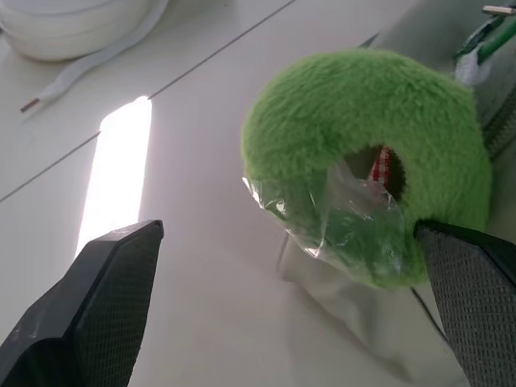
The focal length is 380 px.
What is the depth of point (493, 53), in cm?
9.3
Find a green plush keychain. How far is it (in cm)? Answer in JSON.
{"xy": [342, 104], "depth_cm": 8.9}
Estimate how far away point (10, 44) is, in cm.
32.4
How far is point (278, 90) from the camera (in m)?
0.091
